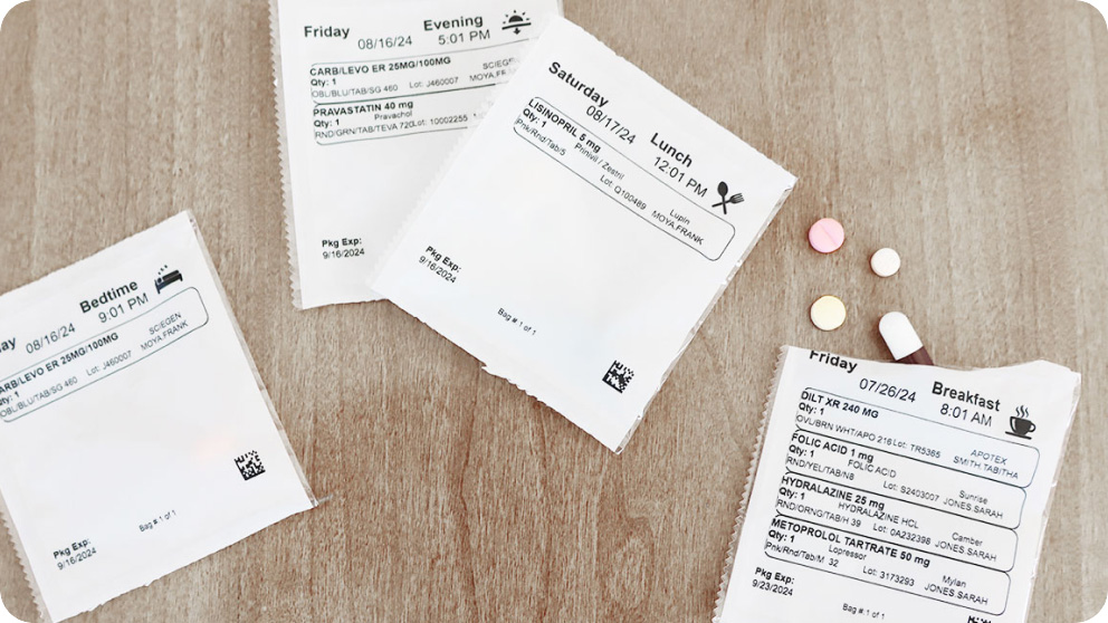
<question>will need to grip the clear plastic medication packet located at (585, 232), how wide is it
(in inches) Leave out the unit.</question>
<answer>2.8</answer>
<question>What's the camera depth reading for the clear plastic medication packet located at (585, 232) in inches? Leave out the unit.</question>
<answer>9.7</answer>
